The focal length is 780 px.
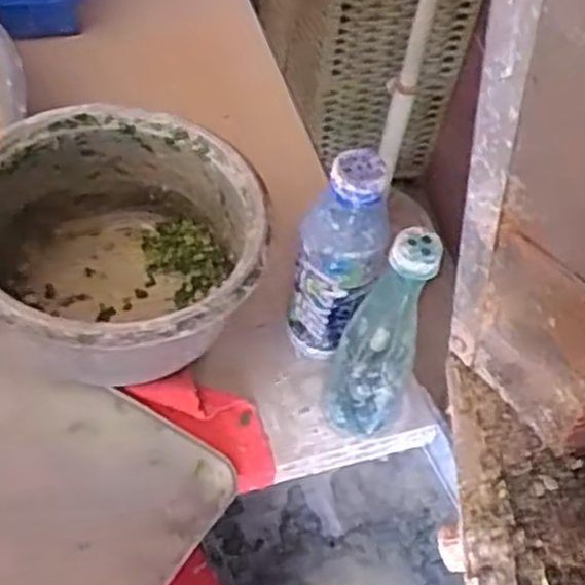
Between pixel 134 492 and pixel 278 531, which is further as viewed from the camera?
pixel 278 531

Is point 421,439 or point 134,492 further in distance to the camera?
point 421,439

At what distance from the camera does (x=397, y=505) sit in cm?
92.1

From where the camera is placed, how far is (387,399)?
2.030 feet

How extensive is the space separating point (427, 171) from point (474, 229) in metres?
1.373

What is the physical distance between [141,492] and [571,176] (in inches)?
16.14

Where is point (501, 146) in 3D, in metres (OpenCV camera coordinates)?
(0.112, -0.078, 0.427)

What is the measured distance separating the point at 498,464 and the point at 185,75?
30.23 inches

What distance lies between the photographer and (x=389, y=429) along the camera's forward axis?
2.206 feet

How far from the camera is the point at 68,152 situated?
72.7cm

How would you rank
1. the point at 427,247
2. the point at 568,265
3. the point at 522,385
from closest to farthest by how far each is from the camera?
the point at 568,265 → the point at 427,247 → the point at 522,385

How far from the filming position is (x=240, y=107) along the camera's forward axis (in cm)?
115.1

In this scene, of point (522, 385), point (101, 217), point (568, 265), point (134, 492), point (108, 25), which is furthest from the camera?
point (108, 25)

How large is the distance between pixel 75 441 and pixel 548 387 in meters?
0.381

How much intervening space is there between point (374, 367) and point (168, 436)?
7.56 inches

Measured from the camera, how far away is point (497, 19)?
0.373m

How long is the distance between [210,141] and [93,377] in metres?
0.234

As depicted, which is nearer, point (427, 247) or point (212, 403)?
point (427, 247)

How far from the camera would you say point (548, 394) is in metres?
0.538

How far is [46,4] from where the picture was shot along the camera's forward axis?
3.006ft

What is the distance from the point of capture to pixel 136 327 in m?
0.563

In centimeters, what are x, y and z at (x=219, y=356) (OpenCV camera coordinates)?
(-6.7, 5.9, 72.0)

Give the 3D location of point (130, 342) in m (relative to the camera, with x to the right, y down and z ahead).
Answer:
(-0.117, 0.036, 0.563)
